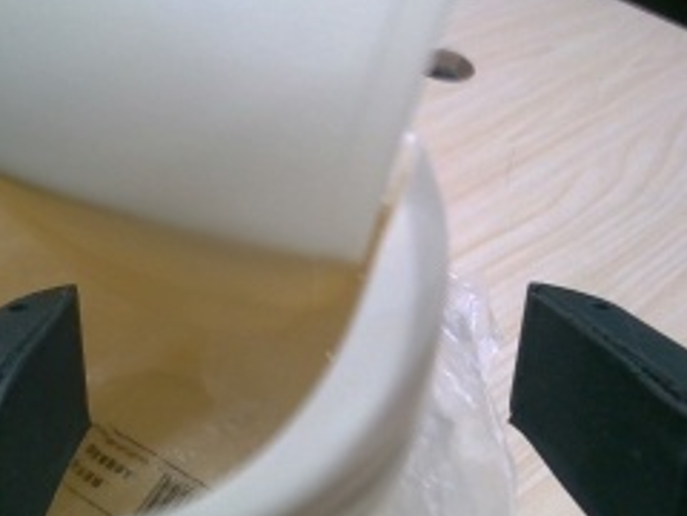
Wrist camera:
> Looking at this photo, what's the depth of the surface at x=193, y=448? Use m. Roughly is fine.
About 0.24 meters
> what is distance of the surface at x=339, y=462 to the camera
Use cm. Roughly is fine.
About 9 centimeters
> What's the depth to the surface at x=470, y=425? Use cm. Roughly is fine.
About 18 centimeters
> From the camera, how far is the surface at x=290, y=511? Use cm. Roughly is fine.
About 9 centimeters
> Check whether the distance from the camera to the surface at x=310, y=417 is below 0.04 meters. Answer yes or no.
No
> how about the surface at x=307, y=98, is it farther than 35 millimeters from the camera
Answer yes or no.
Yes
